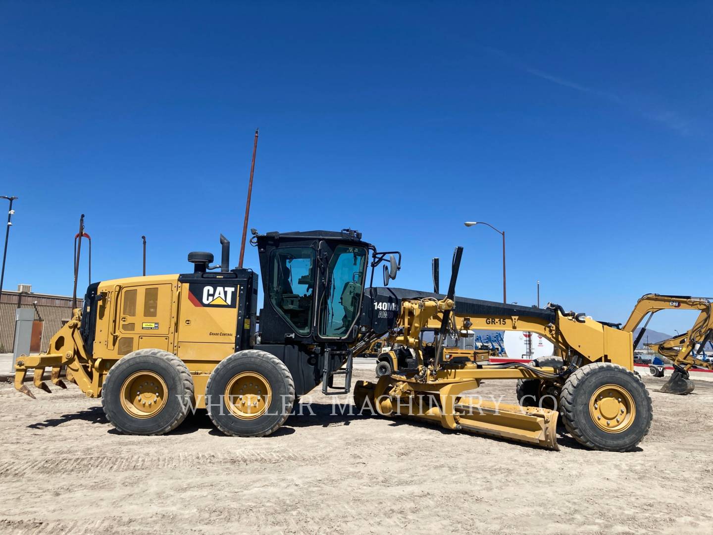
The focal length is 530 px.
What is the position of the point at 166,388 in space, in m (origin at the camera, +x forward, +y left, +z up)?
(7.54, 2.73, -1.73)

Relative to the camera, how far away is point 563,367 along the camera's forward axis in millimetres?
8438

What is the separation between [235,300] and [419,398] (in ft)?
10.9

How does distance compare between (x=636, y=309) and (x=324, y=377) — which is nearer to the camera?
(x=324, y=377)

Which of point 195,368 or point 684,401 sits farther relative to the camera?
point 684,401

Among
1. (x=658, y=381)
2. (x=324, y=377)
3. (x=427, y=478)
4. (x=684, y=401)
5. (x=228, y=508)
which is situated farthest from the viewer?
(x=658, y=381)

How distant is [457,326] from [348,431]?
2.38 metres

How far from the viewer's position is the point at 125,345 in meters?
8.36

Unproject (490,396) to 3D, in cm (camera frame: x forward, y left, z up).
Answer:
(1328, -340, -325)

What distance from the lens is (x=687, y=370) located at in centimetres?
1565

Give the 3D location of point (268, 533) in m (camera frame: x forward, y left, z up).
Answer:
(3.90, 0.66, -1.97)

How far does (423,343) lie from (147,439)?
464cm

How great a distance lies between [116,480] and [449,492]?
326 cm

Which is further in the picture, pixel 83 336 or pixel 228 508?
pixel 83 336

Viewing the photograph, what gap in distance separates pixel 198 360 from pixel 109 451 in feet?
6.44

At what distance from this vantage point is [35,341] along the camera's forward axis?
23625 mm

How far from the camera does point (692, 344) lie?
15797 millimetres

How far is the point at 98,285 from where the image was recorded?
28.6ft

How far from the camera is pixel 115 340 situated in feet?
27.5

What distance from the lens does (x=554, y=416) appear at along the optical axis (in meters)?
6.91

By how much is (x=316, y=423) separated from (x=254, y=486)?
12.1 feet

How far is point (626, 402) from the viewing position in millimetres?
7312

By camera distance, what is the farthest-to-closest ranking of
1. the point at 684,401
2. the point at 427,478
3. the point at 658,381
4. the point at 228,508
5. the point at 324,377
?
the point at 658,381 → the point at 684,401 → the point at 324,377 → the point at 427,478 → the point at 228,508
